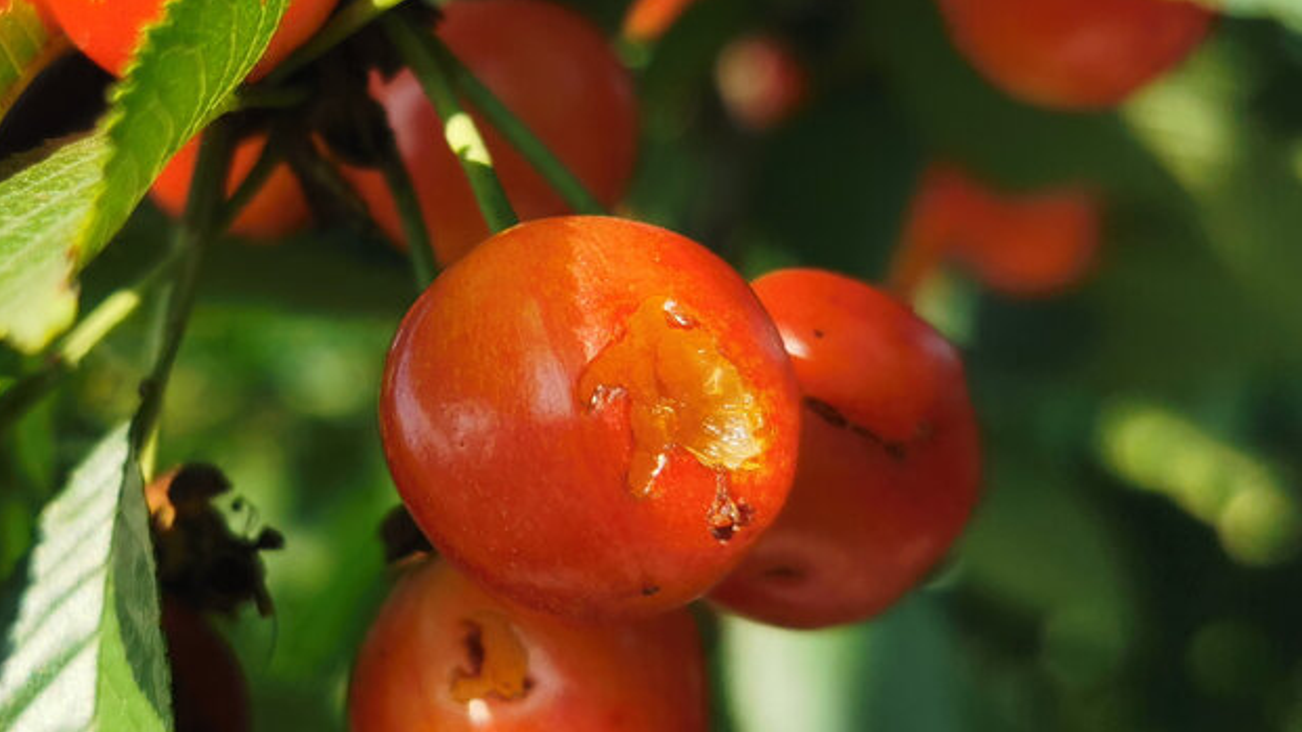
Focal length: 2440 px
Q1. The red cherry at (592,414) — how wide is it in reality? (Unit: inches)
A1. 0.8 inches

Q2. How far into the scene is the red cherry at (592,414), counting from the camera?
A: 9.1 inches B: 4.5 inches
A2. B

